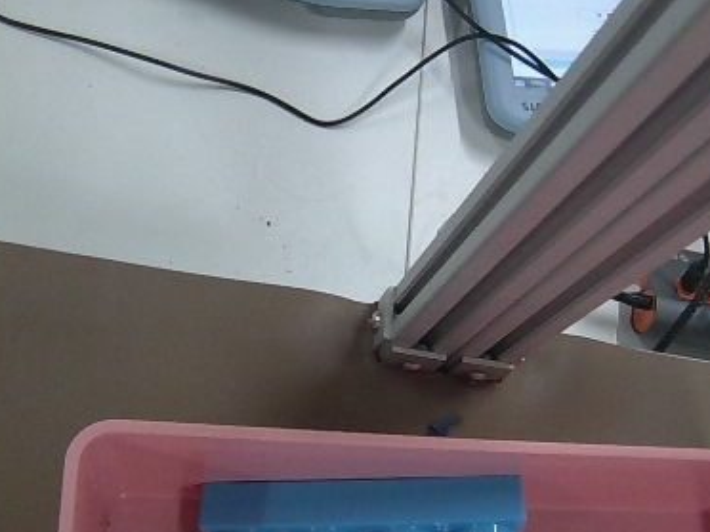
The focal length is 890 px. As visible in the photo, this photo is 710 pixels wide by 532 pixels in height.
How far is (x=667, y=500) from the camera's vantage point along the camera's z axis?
40.2 cm

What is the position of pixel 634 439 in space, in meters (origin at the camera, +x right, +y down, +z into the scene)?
(0.140, 0.087, 0.438)

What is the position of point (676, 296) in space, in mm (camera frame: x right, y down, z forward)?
(208, 20, 570)

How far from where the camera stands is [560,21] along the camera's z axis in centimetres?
63.3

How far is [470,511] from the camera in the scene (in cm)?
34.3

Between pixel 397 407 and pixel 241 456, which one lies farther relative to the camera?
pixel 397 407

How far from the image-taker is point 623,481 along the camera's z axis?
366mm

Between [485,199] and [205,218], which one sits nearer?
[485,199]

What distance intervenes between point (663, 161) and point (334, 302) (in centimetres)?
21.2

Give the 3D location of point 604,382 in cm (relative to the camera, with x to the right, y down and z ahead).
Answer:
(12.6, 5.9, 44.5)

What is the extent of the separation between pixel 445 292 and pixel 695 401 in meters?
0.19

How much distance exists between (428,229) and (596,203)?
31.7 centimetres

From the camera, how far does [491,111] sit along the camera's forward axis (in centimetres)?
59.1

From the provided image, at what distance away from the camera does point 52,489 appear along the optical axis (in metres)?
0.37

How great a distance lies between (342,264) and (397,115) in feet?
0.39

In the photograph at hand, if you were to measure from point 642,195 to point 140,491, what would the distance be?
0.23 metres

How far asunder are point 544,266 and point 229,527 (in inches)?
6.24

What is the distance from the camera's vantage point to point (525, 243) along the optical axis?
0.30 metres

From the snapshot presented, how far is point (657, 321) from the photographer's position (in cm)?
55.9

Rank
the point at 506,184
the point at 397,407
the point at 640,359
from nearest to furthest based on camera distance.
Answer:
the point at 506,184 → the point at 397,407 → the point at 640,359

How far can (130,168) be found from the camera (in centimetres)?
54.7

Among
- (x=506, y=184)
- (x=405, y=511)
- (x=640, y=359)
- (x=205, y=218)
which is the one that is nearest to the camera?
(x=506, y=184)
